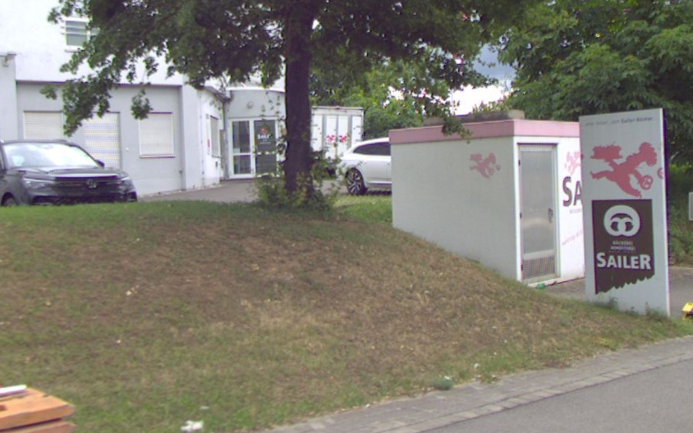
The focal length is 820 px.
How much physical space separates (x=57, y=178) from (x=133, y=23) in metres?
2.47

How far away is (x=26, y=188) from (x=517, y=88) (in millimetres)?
12968

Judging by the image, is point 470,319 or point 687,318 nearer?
point 470,319

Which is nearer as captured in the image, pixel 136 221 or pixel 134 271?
pixel 134 271

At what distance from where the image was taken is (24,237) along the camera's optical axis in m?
7.06

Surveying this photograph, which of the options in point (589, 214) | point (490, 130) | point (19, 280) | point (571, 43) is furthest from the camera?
point (571, 43)

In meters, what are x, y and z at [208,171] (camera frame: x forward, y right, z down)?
(27.05, -4.66, -1.44)

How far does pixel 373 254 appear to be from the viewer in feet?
29.9

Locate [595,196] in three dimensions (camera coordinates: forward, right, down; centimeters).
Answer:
(1068, 309, -25)

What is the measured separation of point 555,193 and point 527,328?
20.3ft

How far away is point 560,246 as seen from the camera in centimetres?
1432

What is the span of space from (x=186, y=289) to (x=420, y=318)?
2.31 metres

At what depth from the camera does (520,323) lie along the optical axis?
28.1 ft

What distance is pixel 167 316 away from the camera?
6.60m

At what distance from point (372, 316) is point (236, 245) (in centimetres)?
159

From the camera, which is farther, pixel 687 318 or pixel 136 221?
pixel 687 318

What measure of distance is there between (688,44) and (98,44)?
12.3 metres

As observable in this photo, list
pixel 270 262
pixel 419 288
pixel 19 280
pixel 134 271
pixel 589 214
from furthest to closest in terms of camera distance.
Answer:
pixel 589 214 → pixel 419 288 → pixel 270 262 → pixel 134 271 → pixel 19 280

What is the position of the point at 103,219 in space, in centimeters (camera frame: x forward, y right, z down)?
(803, -247, 3)

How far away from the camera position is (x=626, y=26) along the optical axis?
17.7m

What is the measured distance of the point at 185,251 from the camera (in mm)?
7764

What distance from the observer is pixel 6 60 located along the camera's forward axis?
22256 millimetres

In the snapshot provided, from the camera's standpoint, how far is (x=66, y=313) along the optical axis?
6128 millimetres
